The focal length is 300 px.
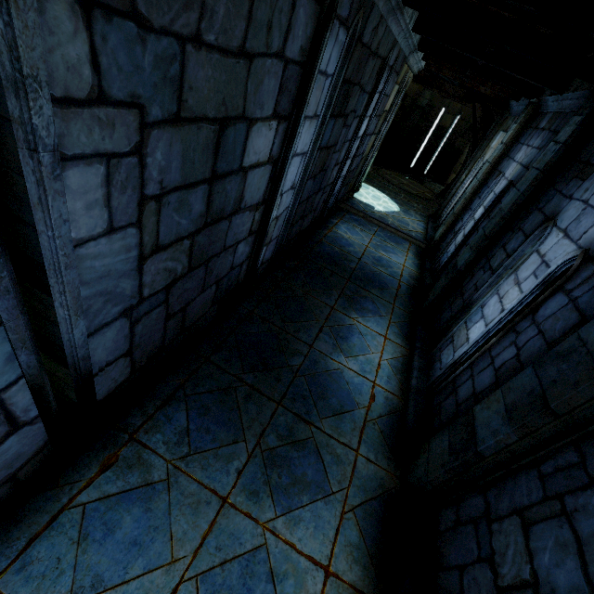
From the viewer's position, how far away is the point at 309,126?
3.80 metres

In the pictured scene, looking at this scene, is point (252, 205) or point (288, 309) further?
point (288, 309)

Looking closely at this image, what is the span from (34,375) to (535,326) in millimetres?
4071

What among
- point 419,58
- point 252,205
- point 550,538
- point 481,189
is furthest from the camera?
point 419,58

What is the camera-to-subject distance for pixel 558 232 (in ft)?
11.1

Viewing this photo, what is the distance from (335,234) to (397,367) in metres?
4.10

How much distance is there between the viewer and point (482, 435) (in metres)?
2.53

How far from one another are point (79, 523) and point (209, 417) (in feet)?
4.08

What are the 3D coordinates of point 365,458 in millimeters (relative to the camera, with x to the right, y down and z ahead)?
(785, 1853, 3418)

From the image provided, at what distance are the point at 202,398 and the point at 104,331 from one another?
1455 millimetres

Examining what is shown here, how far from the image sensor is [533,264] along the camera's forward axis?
3516mm

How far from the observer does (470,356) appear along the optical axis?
3855mm

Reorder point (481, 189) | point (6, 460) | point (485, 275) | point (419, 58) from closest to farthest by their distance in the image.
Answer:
point (6, 460), point (485, 275), point (481, 189), point (419, 58)

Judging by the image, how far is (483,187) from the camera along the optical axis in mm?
7426

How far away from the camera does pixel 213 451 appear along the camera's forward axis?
2.94 metres

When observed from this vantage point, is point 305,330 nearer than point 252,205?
No

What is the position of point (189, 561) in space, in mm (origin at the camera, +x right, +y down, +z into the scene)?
(-831, 2054, 2303)

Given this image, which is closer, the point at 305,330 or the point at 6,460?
the point at 6,460

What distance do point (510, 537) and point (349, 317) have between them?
3.53m

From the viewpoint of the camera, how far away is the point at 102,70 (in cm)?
130

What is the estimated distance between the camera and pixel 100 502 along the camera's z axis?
2387mm

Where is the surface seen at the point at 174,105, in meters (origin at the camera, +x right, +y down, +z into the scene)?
(-0.72, -1.12, 1.74)

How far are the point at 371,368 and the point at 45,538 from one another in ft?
12.7
